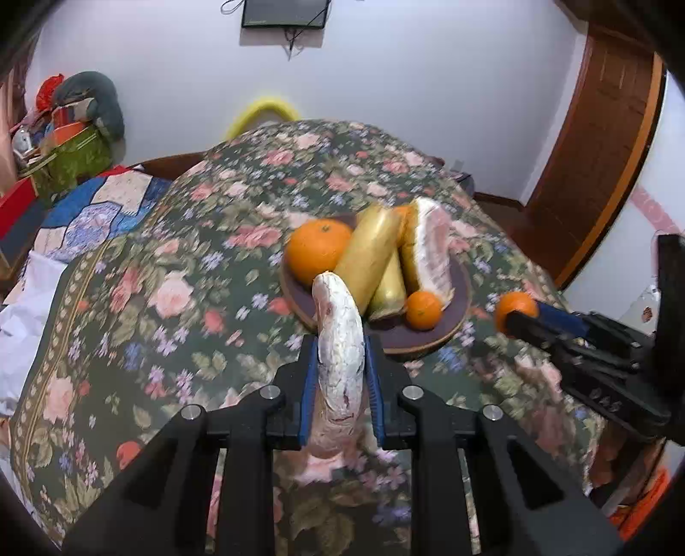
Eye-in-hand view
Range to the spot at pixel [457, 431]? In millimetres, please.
63 mm
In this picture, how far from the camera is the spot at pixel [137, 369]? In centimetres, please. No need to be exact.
14 cm
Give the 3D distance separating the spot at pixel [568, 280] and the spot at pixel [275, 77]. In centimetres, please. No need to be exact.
185 cm
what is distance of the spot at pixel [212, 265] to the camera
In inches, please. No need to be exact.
9 in
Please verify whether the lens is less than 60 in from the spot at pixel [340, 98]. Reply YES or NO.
YES
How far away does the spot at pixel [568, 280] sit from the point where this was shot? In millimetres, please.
1018 mm
